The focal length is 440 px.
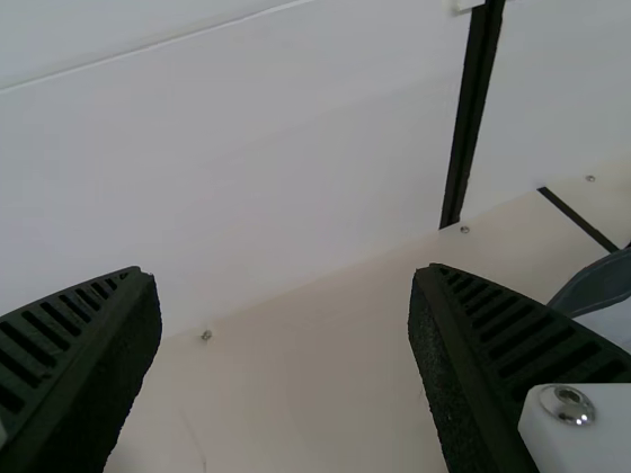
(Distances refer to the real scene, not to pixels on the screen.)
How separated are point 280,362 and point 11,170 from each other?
39.0 cm

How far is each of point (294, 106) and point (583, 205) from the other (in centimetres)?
54.6

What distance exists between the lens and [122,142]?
42.4 centimetres

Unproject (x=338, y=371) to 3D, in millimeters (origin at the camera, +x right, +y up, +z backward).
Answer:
(31, -182, -592)

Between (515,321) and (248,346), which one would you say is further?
(248,346)

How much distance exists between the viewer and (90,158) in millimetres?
422

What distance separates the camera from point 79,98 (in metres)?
0.383

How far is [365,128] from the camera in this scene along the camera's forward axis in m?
0.525

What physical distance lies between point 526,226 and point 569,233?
2.53 inches

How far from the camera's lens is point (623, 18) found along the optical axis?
56.1 cm

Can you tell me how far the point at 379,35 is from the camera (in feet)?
1.467

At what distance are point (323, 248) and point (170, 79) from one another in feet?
1.076

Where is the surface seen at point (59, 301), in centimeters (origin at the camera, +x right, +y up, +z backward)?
(-5.7, -1.4, -9.7)

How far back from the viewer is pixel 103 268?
0.516 m

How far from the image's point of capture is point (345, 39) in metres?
0.437

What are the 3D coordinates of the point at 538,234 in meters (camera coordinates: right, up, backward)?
(0.357, 0.003, -0.701)

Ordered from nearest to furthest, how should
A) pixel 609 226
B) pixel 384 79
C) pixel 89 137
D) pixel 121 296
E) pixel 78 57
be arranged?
pixel 121 296 → pixel 78 57 → pixel 89 137 → pixel 384 79 → pixel 609 226

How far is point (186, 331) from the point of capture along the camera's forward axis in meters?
0.651

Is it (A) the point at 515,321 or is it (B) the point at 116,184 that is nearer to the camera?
(A) the point at 515,321

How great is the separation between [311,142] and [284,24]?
13.9 cm

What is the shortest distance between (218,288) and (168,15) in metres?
0.361

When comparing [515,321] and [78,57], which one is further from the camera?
[78,57]

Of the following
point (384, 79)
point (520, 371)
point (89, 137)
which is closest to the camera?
point (520, 371)
